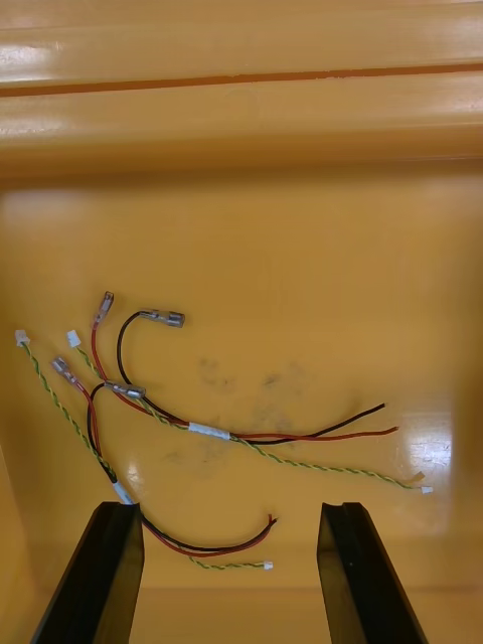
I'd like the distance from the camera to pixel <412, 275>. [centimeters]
19.9
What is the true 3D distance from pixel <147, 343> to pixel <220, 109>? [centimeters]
12.7
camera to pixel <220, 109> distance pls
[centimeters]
11.9
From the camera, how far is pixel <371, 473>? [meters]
0.234
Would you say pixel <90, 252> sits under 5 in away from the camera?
No
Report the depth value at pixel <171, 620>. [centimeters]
25.4
